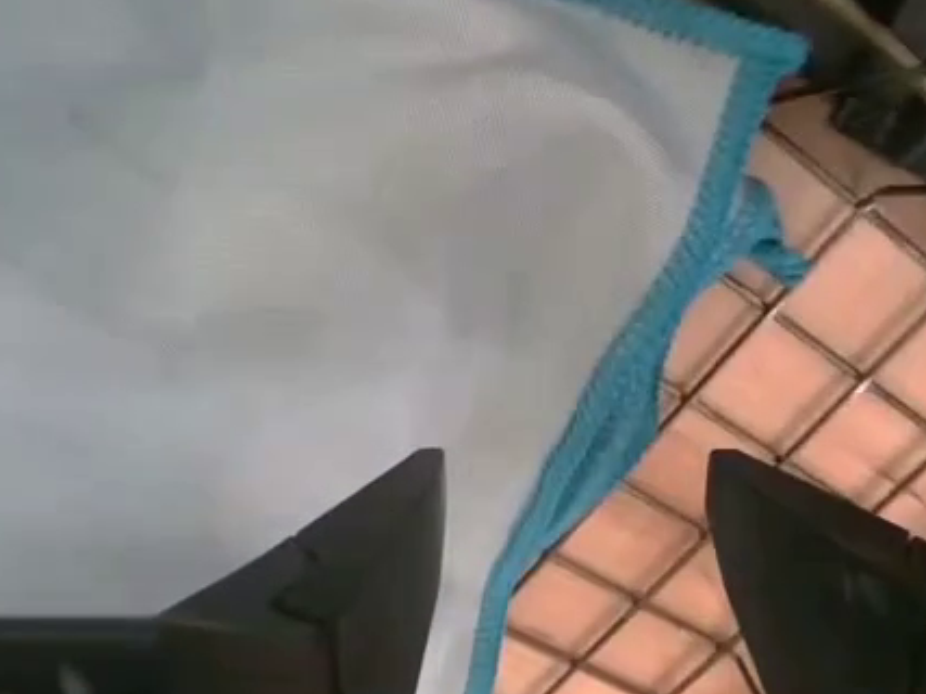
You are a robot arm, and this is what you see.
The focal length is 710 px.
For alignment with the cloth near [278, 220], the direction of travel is left.
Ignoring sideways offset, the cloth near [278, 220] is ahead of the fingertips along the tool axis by 4 cm.
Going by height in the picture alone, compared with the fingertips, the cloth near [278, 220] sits higher.
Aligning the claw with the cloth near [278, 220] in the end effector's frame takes 5 cm to the left and 3 cm up.
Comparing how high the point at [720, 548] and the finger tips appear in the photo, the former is lower.
